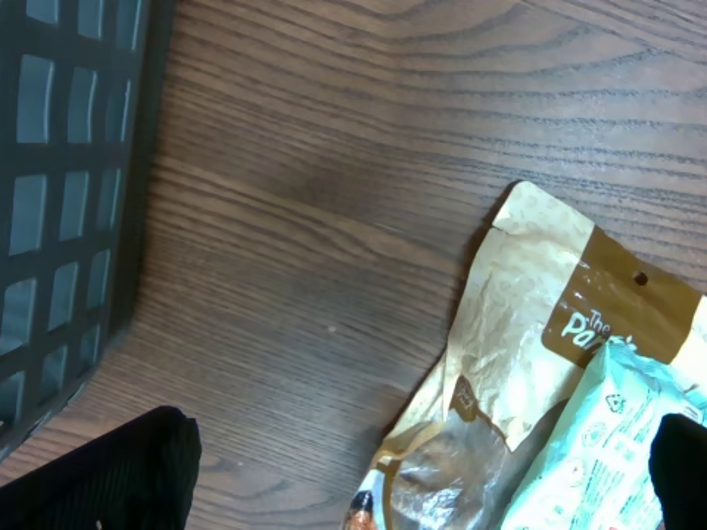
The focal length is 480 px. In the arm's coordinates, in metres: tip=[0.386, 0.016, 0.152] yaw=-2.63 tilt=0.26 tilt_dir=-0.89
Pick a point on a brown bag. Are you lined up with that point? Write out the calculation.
Brown bag: at (535, 317)
Where the gripper would land: (430, 272)
Offset right in the image ≈ 0.048 m
Offset up in the image ≈ -0.012 m
Image right, in the arm's axes = (cos(yaw), sin(yaw)) = (cos(-2.63), sin(-2.63)) = (-0.872, -0.490)
Image up, in the arm's axes = (-sin(yaw), cos(yaw)) = (0.490, -0.872)
Move = offset right × image right + offset up × image up = 0.048 × (-0.872, -0.490) + (-0.012) × (0.490, -0.872) = (-0.048, -0.013) m
New position = tip + move = (0.386, 0.016) + (-0.048, -0.013) = (0.338, 0.003) m
Length of the move = √((-0.048)² + (-0.013)²) = 0.050 m
Lined up (within 0.02 m)? 0.050 ≥ 0.02, so no
